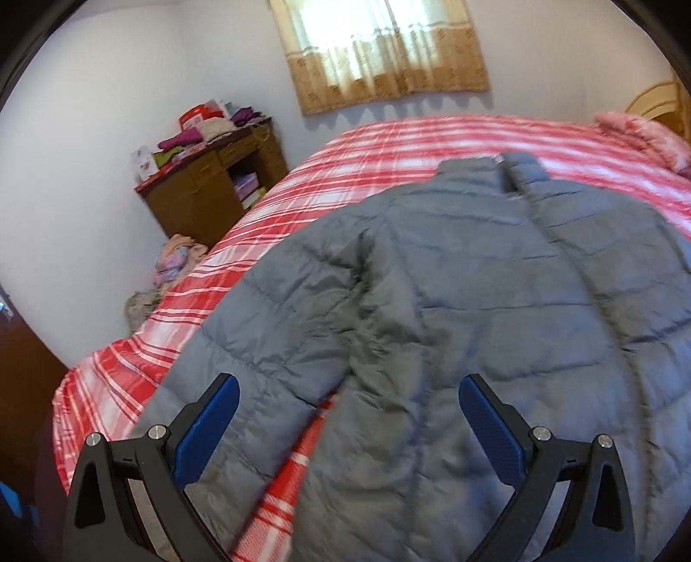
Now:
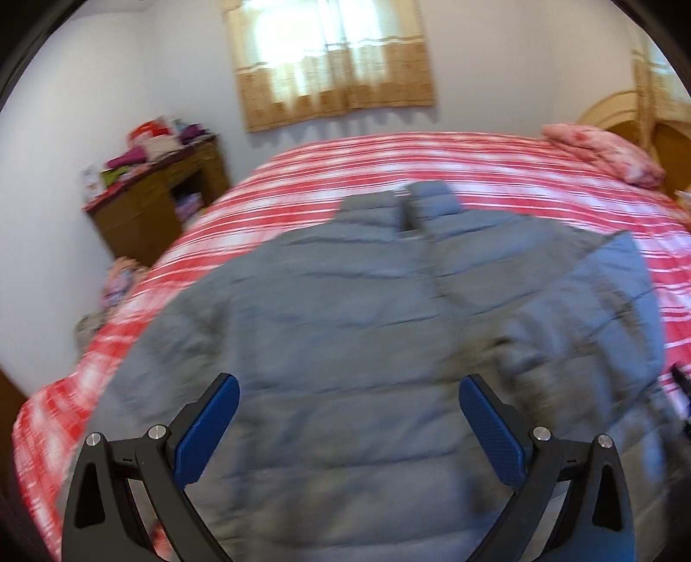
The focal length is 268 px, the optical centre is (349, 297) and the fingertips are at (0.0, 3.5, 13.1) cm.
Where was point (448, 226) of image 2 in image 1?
[545, 189]
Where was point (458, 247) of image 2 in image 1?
[558, 205]
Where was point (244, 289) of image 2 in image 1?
[382, 223]
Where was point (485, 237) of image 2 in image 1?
[576, 199]
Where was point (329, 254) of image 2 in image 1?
[451, 202]
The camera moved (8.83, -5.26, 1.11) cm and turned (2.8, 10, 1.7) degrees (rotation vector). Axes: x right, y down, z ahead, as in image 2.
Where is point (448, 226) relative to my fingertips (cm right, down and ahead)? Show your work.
Match in image 1: (545, 189)
Lens distortion: too large to triangulate
Depth by eye ≈ 30.7 cm
Right of the camera ≈ 12.2 cm
Down from the camera ≈ -8.7 cm
From the fingertips = (right, down, depth) − fingertips = (12.2, -8.7, 30.7) − (0.0, 3.5, 13.1) = (12.2, -12.2, 17.6) cm
Would closing now pinch that exact spot? no
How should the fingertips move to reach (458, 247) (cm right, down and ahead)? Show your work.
Match in image 1: (558, 205)
Lens distortion: too large to triangulate
Depth by eye ≈ 27.5 cm
Right of the camera ≈ 12.1 cm
Down from the camera ≈ -5.5 cm
From the fingertips = (right, down, depth) − fingertips = (12.1, -5.5, 27.5) − (0.0, 3.5, 13.1) = (12.1, -9.0, 14.4) cm
Would closing now pinch that exact spot? no
